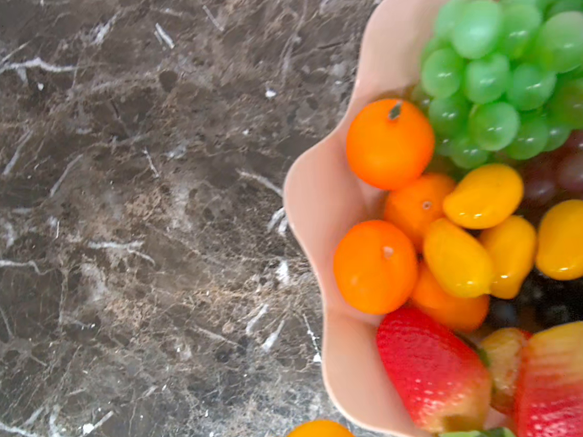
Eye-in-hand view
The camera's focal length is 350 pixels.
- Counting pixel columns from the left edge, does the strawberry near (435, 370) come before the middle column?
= no
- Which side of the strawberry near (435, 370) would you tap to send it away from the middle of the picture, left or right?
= left
